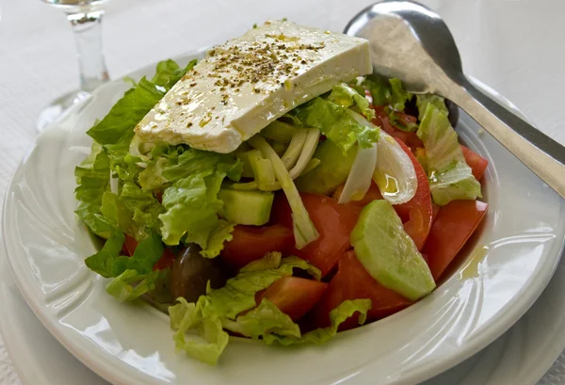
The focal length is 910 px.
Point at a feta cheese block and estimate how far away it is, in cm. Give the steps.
Pixel: (252, 85)
Edge pixels: (137, 136), (363, 40)
Size in the image = √((363 − 137)² + (136 − 40)²) = 246 px
Actual size ≈ 10.0 cm
Distance from the camera = focal length × actual size ÷ size in the image = 910 × 10.0 ÷ 246 = 37.0 cm
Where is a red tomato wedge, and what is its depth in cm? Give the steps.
Pixel: (416, 205)
Edge pixels: (405, 144), (419, 249)
Size in the image = √((419 − 405)² + (249 − 144)²) = 106 px
Actual size ≈ 4.2 cm
Distance from the camera = focal length × actual size ÷ size in the image = 910 × 4.2 ÷ 106 = 36.1 cm
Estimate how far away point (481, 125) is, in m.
0.395
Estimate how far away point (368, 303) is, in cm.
33.2
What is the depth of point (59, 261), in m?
0.349
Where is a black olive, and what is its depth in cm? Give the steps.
Pixel: (196, 274)
Edge pixels: (170, 282), (224, 264)
Size in the image = √((224 − 170)² + (282 − 264)²) = 57 px
Actual size ≈ 2.1 cm
Distance from the camera = focal length × actual size ÷ size in the image = 910 × 2.1 ÷ 57 = 33.5 cm
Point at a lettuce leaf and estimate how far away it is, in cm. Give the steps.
Pixel: (255, 318)
Edge pixels: (170, 324), (368, 299)
Size in the image = √((368 − 170)² + (324 − 299)²) = 200 px
Actual size ≈ 7.1 cm
Distance from the camera = focal length × actual size ÷ size in the image = 910 × 7.1 ÷ 200 = 32.3 cm
